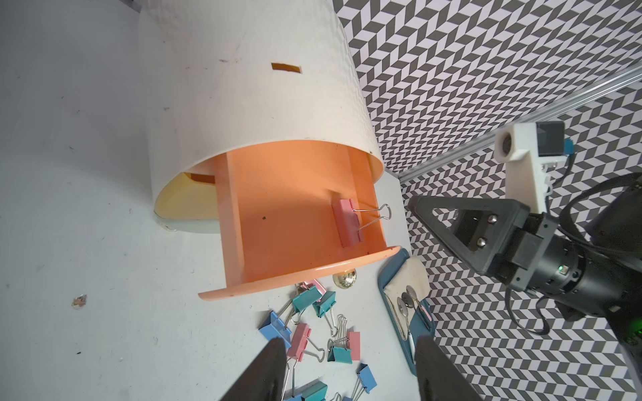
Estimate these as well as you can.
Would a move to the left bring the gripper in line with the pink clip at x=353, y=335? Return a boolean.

false

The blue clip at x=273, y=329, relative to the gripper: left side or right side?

Horizontally, the blue clip at x=273, y=329 is offset from the gripper to the left.

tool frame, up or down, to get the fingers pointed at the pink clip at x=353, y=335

To aim directly at the pink clip at x=353, y=335, the end effector must shift, in its own frame, down.

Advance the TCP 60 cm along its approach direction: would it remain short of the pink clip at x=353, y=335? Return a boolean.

false

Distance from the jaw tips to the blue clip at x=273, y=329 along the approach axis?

The forward offset of the blue clip at x=273, y=329 from the gripper's fingertips along the approach axis is 16.9 cm.

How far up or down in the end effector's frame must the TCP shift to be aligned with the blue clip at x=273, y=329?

In the gripper's frame, the vertical correction needed to align with the blue clip at x=273, y=329 is 21.4 cm down.

